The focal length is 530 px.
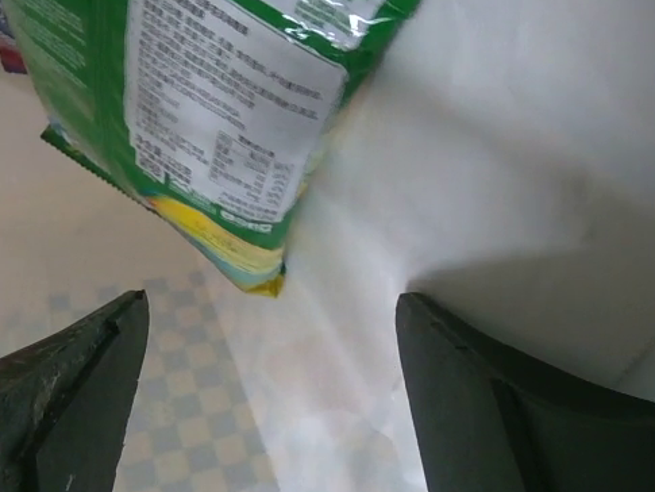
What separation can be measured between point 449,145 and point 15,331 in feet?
0.765

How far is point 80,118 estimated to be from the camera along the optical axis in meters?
0.178

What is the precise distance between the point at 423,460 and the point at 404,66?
9.2 centimetres

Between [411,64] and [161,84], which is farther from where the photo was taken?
[161,84]

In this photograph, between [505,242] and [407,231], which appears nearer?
[505,242]

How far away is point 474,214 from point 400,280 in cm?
4.0

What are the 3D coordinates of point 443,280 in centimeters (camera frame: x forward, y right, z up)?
(13.1, 2.8, -0.8)

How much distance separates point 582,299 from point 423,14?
0.198ft

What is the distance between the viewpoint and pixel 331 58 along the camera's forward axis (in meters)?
0.111

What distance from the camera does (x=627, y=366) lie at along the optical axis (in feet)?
0.312

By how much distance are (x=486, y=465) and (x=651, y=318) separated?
1.42 inches

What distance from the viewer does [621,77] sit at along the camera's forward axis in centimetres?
7.6

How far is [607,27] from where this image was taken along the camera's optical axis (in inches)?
2.94

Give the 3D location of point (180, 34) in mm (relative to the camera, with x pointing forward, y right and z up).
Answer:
(124, -35, 51)

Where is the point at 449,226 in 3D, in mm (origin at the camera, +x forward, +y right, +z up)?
(121, 27, 4)

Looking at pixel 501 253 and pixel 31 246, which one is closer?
pixel 501 253

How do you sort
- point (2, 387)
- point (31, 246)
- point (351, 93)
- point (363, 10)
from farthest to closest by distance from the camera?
point (31, 246), point (351, 93), point (363, 10), point (2, 387)

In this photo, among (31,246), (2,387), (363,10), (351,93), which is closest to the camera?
(2,387)

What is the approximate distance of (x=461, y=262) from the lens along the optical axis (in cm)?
12.3

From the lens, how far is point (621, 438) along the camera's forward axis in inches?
2.30

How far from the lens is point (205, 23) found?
11.8 centimetres

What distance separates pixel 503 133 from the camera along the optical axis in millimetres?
98

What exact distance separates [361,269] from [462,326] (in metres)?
0.048
